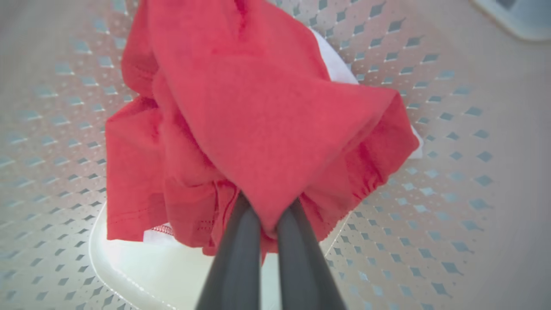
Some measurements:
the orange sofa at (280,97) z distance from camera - can't see any orange sofa
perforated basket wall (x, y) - (431,193)
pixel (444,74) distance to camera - 101 mm
